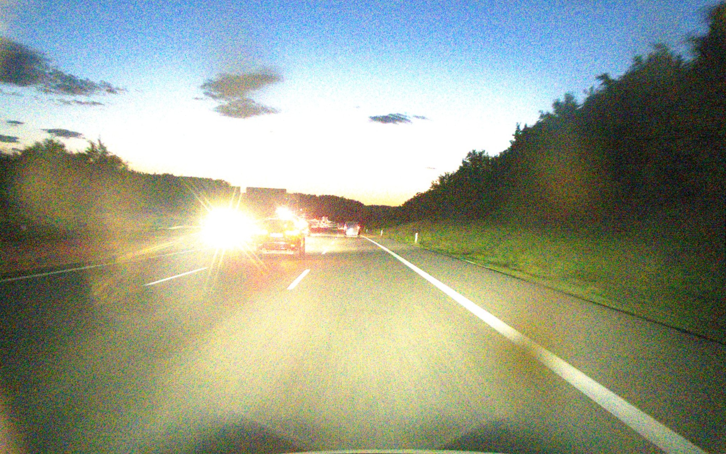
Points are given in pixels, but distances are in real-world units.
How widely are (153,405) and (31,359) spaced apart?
2458 millimetres

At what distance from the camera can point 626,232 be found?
24.0m

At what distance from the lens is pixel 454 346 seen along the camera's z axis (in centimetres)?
790

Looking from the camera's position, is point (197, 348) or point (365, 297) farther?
point (365, 297)

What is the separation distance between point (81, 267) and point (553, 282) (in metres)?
15.1

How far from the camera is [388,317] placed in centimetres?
1011

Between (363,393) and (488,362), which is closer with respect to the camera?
(363,393)

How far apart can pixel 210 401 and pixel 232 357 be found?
68.5 inches

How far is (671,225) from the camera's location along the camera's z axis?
68.0 ft

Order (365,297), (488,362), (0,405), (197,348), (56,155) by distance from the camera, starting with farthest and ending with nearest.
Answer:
(56,155) → (365,297) → (197,348) → (488,362) → (0,405)

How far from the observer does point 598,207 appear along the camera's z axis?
32.2 m

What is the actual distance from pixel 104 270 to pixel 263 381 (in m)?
15.1

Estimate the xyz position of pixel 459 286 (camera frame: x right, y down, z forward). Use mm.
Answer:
(2338, 1557, 15733)

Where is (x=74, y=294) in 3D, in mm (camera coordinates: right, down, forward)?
(-6178, 1416, 12798)

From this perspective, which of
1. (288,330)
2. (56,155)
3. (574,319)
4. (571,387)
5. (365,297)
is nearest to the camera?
(571,387)

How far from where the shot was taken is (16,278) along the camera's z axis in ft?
52.5

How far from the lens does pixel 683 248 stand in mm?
18348

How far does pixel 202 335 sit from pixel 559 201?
110 ft

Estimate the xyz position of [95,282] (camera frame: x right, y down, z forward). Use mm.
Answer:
(-6939, 1423, 15472)

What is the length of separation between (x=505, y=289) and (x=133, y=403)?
11.3m

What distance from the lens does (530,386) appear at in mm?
6000

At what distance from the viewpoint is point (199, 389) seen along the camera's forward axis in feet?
18.6

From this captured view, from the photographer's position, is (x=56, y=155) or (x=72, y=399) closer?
(x=72, y=399)
